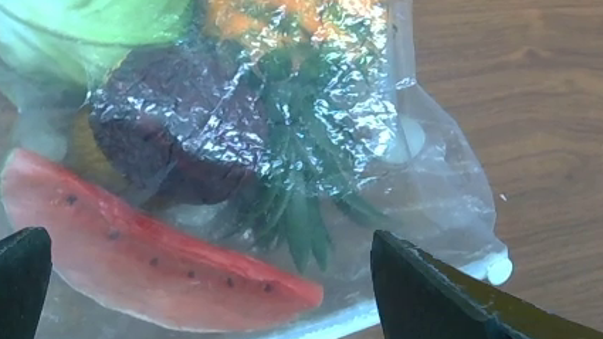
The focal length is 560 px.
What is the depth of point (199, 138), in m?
0.21
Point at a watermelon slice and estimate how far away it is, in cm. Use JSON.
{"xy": [144, 270], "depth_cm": 24.7}
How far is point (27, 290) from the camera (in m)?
0.13
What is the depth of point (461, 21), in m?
0.36
